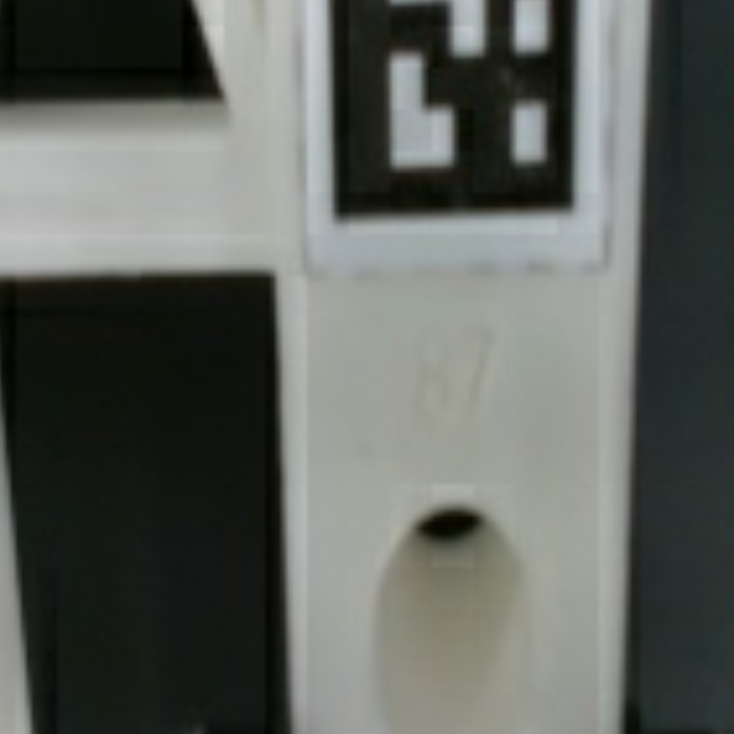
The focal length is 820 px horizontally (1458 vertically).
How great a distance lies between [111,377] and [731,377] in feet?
0.250

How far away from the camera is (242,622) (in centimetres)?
10.8

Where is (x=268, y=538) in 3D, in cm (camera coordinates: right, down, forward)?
(-1.3, 1.2, 10.6)

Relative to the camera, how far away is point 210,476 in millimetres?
105

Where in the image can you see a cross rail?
(96, 195)

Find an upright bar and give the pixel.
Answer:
[460,455]

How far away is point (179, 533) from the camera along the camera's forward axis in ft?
0.348

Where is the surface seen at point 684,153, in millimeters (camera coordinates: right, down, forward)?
(37, -14, 95)

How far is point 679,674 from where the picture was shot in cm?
10.6

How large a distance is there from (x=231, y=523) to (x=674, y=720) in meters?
0.060

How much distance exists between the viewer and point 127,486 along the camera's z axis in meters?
0.105

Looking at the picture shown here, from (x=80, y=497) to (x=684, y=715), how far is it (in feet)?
0.261

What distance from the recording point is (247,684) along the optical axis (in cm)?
10.9

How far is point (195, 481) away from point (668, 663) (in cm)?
6.2

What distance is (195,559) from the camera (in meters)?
0.107

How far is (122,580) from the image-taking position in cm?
10.8
